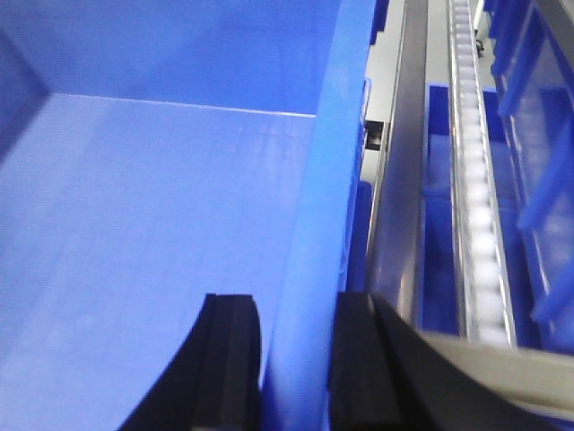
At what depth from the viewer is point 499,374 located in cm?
31.1

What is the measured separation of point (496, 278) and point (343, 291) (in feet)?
1.031

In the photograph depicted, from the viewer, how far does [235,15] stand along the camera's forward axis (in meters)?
0.307

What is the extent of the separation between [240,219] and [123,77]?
6.57 inches

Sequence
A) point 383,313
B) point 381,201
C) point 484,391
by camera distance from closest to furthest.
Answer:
1. point 484,391
2. point 383,313
3. point 381,201

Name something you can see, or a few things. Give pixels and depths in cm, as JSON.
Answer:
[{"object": "roller track", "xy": [471, 180], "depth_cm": 47.4}]

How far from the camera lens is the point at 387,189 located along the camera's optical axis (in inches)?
16.19

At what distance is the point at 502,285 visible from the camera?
38.2cm

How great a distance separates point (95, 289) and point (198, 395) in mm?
244

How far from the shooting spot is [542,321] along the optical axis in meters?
0.375

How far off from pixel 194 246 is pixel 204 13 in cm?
16.1

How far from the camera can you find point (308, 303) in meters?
0.121

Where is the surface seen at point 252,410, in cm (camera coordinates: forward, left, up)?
(8.4, 0.7, -3.9)

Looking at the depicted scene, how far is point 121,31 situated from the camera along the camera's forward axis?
0.340 m

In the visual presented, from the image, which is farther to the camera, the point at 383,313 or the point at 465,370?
the point at 465,370

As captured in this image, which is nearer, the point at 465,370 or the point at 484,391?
the point at 484,391

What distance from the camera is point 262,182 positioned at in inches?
13.38

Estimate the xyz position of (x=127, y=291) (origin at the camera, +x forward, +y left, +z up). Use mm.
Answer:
(290, 104, -59)
